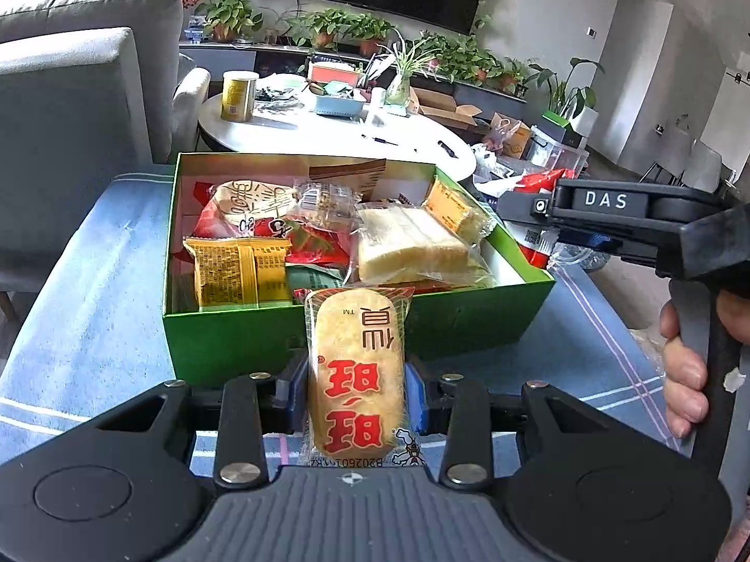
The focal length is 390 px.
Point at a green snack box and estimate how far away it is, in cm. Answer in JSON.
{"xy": [215, 347], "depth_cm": 19.7}
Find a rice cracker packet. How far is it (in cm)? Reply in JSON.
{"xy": [353, 325], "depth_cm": 13.2}
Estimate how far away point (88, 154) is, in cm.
43.3
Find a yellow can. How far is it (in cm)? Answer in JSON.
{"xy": [238, 83], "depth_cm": 80.1}
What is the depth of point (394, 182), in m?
0.41
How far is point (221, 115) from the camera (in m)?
0.87
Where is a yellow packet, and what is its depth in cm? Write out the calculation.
Pixel: (236, 272)
Edges: (194, 274), (285, 274)
Apparent size = 285 - 194 = 91 px
Actual size: about 5.2 cm
Depth = focal length * actual size / apparent size = 390 * 5.2 / 91 = 22.3 cm
